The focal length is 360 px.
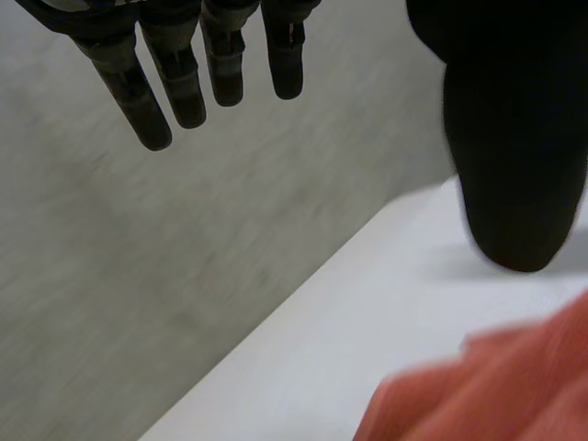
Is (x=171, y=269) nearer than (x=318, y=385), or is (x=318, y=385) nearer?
(x=318, y=385)

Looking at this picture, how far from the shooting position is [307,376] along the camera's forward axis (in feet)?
1.507

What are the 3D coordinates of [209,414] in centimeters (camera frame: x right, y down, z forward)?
(-12.2, 27.5, 51.5)

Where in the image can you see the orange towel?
(487,387)

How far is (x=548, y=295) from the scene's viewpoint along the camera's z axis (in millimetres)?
345

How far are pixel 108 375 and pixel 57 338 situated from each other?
9.8 centimetres

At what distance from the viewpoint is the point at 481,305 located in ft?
1.273

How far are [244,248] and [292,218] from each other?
0.140 m

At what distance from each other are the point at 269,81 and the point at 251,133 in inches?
6.01

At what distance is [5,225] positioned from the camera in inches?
21.21

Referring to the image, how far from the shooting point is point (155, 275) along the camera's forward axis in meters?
0.642

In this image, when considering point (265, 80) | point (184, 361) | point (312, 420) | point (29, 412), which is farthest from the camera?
point (265, 80)

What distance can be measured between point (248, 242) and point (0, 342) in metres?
0.425

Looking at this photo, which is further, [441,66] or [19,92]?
[441,66]

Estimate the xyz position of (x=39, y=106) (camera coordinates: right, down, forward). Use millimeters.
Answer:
(-422, -194, 589)

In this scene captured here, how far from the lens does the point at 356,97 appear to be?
1.007m

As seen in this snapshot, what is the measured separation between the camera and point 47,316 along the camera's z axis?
54.7cm

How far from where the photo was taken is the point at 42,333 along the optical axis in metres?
0.540
